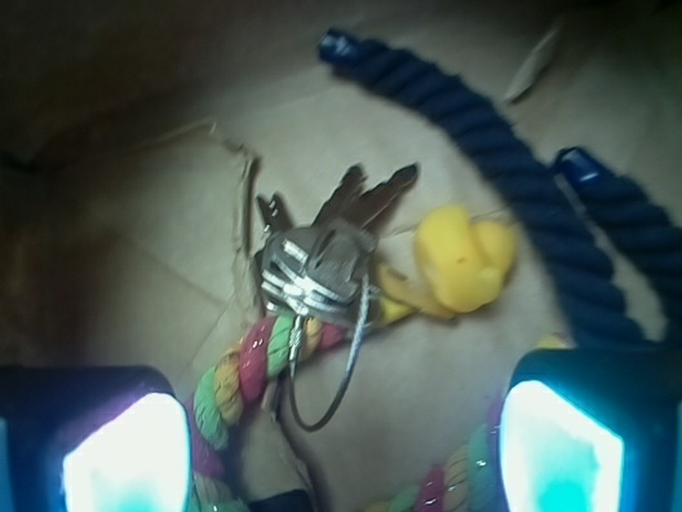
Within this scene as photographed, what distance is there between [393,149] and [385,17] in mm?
52

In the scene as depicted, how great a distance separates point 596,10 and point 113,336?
0.215 meters

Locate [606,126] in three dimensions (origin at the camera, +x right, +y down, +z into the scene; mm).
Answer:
(91, -44, 144)

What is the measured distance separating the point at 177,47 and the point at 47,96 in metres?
0.051

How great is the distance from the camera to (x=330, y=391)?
0.144 meters

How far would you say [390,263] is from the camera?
15.0 cm

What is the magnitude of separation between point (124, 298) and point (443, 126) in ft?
0.441

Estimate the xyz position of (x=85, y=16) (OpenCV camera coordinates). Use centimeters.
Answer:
(-8.3, -7.8, 12.7)

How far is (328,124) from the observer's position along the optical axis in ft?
0.534

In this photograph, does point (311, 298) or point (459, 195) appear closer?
point (311, 298)

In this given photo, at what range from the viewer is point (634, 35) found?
0.143 metres

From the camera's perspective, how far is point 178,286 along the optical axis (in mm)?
157

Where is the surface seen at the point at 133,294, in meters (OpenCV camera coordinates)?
(-0.080, 0.015, 0.159)

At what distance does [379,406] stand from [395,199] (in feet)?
0.234

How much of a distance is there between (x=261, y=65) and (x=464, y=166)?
0.088 m

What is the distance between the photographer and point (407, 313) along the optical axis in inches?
5.48

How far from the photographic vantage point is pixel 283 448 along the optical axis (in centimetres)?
13.8

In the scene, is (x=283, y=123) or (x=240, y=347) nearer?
(x=240, y=347)

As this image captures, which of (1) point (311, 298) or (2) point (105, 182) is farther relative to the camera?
(2) point (105, 182)

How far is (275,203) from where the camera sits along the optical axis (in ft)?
0.515

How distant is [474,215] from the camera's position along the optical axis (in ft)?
0.491
